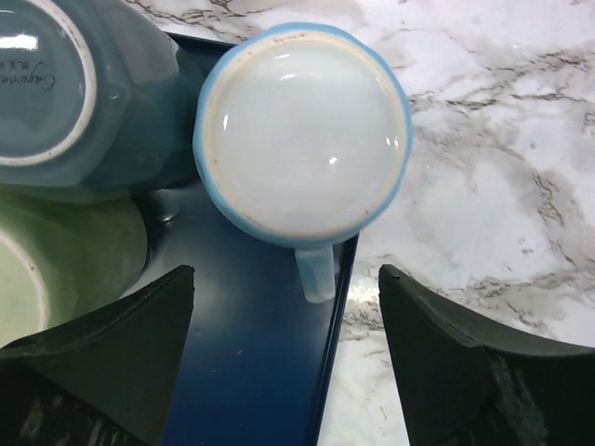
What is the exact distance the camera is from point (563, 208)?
0.236 metres

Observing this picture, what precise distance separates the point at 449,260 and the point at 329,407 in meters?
0.130

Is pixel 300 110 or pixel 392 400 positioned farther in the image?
pixel 392 400

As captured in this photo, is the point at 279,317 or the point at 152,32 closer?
the point at 152,32

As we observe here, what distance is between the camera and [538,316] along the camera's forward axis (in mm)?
251

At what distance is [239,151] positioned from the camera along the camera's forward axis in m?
0.127

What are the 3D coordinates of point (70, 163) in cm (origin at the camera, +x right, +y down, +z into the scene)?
(-6.5, -1.8, 10.2)

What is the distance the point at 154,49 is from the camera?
0.119 metres

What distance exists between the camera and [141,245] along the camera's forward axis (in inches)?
8.27

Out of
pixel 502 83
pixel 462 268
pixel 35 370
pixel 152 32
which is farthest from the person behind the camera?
pixel 462 268

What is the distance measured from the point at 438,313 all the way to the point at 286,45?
96 mm

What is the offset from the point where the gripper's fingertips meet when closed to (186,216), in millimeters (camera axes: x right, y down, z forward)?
(-62, -24, 70)

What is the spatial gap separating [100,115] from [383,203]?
0.096 meters

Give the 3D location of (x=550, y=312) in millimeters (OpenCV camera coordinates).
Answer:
(175, 61, 251)

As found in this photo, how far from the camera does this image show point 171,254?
0.730 feet

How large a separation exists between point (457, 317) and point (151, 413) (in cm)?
8.9

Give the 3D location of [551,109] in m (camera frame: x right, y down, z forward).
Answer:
(0.155, -0.071, 0.222)

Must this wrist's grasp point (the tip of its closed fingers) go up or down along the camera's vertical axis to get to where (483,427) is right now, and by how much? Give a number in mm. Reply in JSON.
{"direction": "down", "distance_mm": 18}

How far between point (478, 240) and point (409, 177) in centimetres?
6.3

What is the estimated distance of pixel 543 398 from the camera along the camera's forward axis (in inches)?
2.05

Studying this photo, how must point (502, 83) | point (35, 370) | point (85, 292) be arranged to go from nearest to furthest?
point (35, 370), point (85, 292), point (502, 83)

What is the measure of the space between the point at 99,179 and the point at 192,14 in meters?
0.130

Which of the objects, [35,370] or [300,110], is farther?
[300,110]

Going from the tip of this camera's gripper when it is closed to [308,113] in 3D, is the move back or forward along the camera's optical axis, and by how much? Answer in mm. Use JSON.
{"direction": "back", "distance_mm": 22}

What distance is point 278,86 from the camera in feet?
0.408

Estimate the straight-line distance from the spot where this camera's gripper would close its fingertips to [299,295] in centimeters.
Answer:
8.8

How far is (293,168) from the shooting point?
129 millimetres
